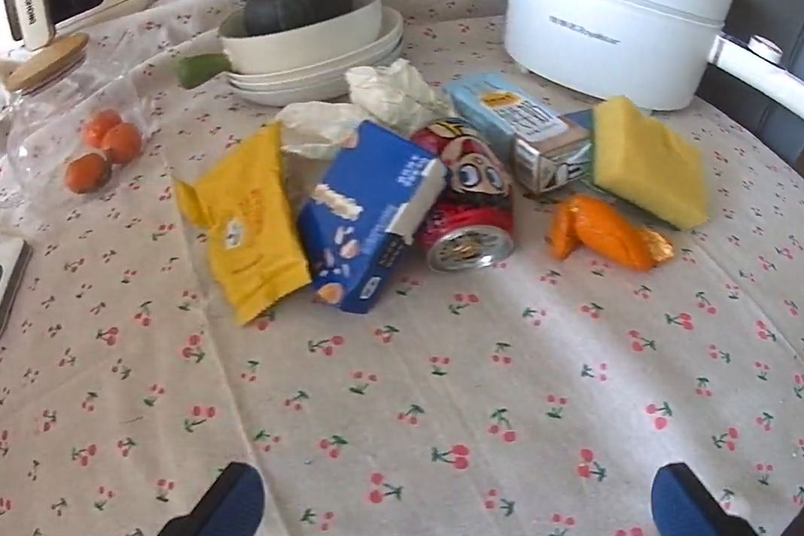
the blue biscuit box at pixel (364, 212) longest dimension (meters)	0.090
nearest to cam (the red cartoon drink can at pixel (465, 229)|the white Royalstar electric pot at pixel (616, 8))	red cartoon drink can
